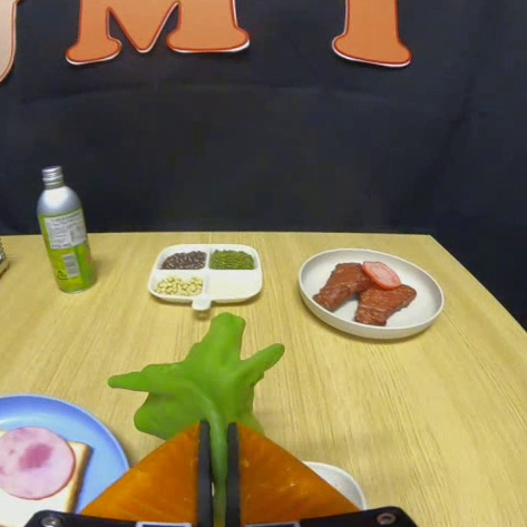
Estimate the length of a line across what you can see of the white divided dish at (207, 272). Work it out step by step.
Actual size: about 16.3 cm
Opposite edges: (148, 279), (263, 275)
Apparent size = sqrt((263 - 148)^2 + (279 - 275)^2) = 115 px
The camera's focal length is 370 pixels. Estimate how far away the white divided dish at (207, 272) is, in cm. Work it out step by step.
Depth = focal length * actual size / apparent size = 370 * 16.3 / 115 = 52.4 cm
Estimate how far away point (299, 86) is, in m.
0.570
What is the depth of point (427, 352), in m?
0.365
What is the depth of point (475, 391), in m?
0.302
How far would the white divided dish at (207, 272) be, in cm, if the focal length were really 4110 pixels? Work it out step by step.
Depth = focal length * actual size / apparent size = 4110 * 16.3 / 115 = 582.5 cm
